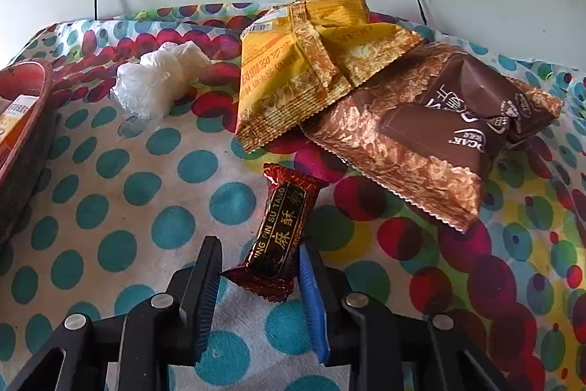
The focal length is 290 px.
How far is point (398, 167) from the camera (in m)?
0.12
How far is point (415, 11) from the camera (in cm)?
23.1
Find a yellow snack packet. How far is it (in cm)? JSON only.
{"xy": [297, 61], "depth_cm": 14.8}
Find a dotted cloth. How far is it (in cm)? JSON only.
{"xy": [145, 209], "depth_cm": 15.2}
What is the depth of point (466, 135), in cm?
10.2
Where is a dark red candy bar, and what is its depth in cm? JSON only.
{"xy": [283, 223], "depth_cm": 12.2}
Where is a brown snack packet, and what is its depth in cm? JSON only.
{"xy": [425, 132], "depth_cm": 11.6}
